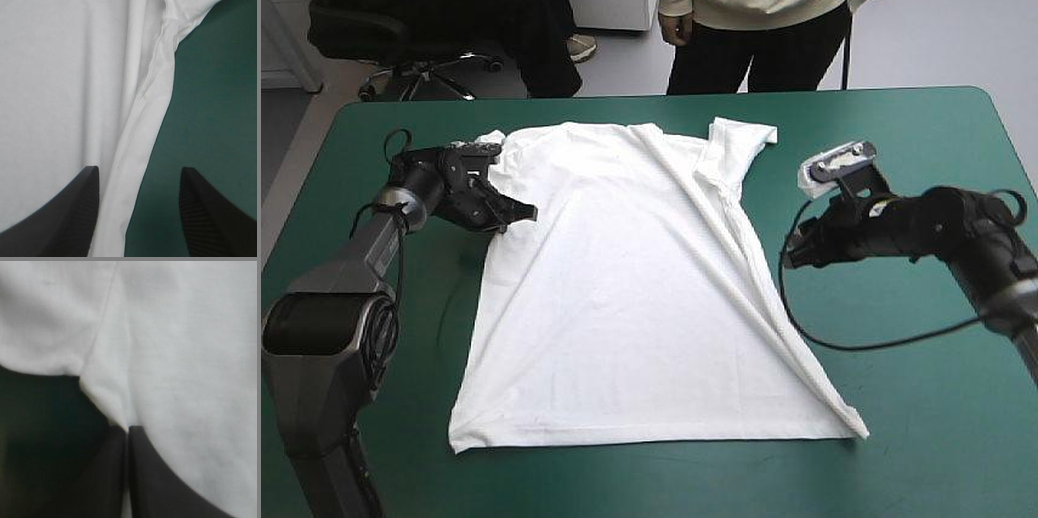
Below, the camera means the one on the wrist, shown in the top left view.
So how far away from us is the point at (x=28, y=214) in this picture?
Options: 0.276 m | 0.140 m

0.276 m

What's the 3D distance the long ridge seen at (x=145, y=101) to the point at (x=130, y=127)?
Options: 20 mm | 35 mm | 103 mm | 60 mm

35 mm

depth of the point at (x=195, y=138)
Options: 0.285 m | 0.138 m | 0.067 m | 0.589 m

0.285 m

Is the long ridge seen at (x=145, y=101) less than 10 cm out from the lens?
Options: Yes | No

No

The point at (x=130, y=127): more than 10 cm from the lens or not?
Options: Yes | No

Yes

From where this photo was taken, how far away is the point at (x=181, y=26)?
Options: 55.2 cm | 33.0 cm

33.0 cm

